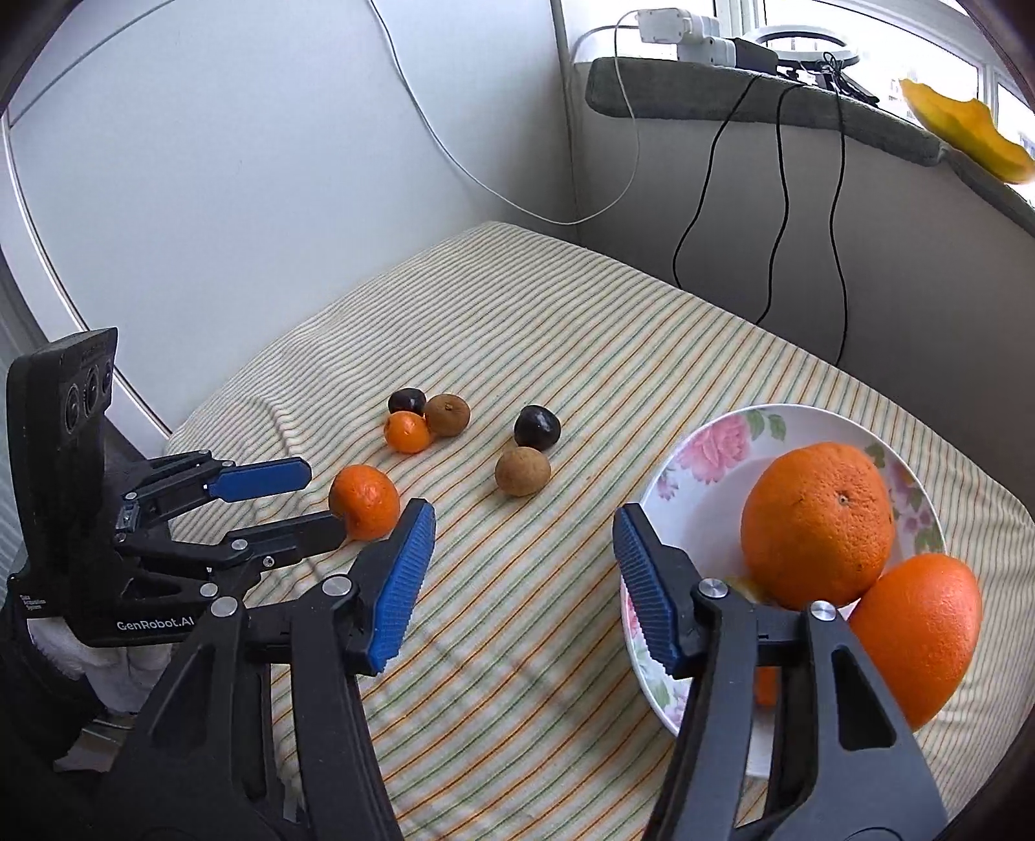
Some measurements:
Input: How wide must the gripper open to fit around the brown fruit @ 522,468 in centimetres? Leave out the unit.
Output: 2.8
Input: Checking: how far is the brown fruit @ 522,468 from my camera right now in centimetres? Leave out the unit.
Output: 19.5
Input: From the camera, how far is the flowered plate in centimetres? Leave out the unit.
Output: 16.7
